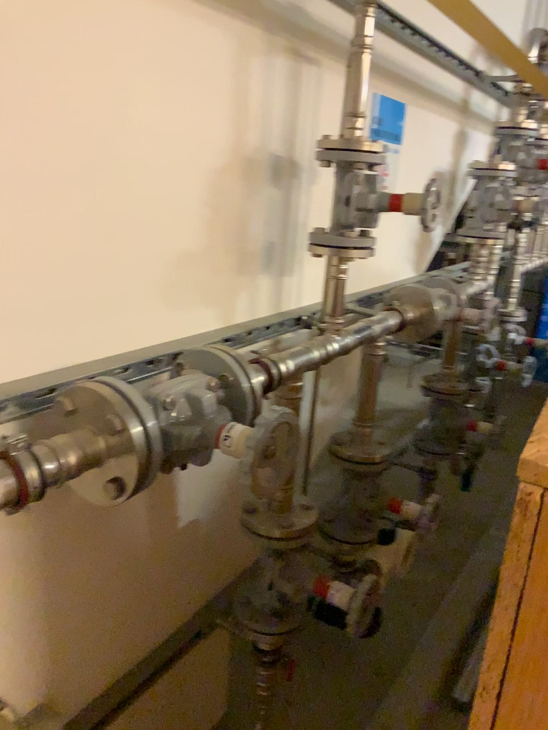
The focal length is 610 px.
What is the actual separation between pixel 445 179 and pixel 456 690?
66.7 inches

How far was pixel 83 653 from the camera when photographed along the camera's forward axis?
44.5 inches

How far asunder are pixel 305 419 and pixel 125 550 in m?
0.51

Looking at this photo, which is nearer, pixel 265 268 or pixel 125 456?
pixel 125 456

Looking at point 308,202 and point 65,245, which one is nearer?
point 65,245

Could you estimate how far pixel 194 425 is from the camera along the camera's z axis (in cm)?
83

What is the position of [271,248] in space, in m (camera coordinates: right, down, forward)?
(0.00, -0.24, 1.37)

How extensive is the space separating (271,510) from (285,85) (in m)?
0.89

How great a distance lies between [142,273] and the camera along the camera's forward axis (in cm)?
105

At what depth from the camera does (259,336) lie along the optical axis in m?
1.21

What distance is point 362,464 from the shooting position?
162cm

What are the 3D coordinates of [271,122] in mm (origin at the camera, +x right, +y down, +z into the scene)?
(-4, -487, 1263)

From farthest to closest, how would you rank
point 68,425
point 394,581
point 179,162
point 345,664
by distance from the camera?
point 394,581 → point 345,664 → point 179,162 → point 68,425

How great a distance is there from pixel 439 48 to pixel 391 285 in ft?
2.43

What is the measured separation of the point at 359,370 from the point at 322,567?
678mm

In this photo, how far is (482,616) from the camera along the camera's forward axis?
2.24 m

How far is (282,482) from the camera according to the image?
95cm

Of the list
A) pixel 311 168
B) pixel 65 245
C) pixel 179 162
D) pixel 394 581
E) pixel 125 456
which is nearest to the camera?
pixel 125 456

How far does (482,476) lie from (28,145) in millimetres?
3099

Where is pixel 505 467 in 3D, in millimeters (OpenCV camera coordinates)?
(1293, 617, 3389)

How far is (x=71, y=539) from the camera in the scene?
104 centimetres

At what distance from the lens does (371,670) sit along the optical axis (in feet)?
6.61
